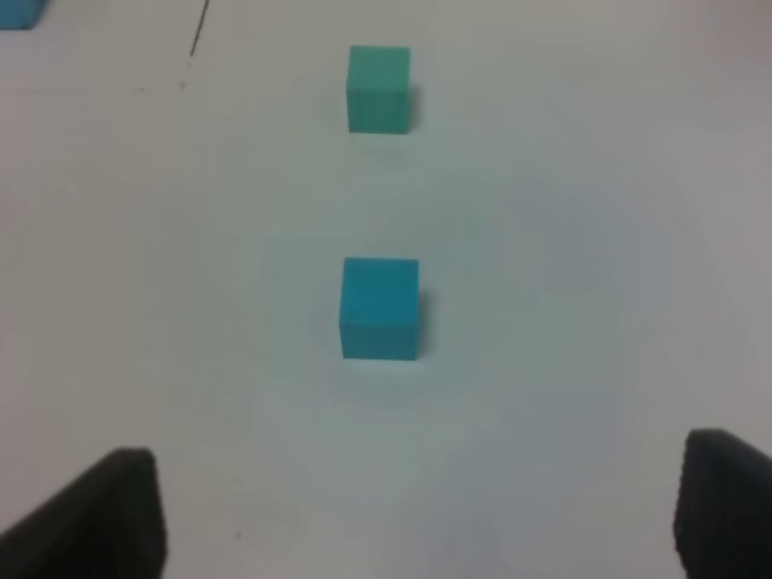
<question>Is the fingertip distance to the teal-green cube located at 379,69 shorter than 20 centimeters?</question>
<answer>Nope</answer>
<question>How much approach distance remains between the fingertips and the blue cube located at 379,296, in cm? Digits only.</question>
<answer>24.9</answer>
